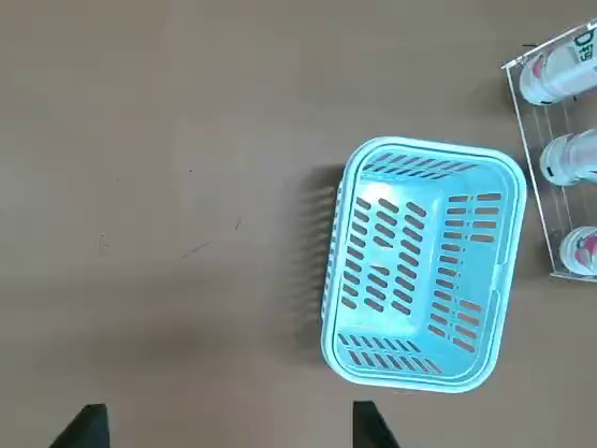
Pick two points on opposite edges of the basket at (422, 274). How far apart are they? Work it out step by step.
Physical size ≈ 27.8 cm
Edges: (399, 388), (440, 142)
Size in pixels = sqrt((440 - 399)^2 + (388 - 142)^2) = 249 px
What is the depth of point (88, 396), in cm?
61.1
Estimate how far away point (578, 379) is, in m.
0.63
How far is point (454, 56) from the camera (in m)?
0.58
